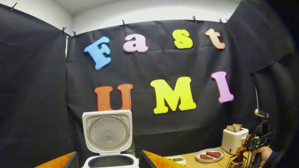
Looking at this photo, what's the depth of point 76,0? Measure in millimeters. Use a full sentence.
Seen from the camera, point 76,0 lies at a depth of 1623 mm.
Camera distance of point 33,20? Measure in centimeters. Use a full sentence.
Point 33,20 lies at roughly 64 cm from the camera.
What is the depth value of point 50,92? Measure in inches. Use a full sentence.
The z-distance from the camera to point 50,92 is 30 in.
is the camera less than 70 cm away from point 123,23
Nope
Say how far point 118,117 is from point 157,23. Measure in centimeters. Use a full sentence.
The distance from point 118,117 to point 157,23 is 116 cm.
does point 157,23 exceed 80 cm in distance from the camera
Yep
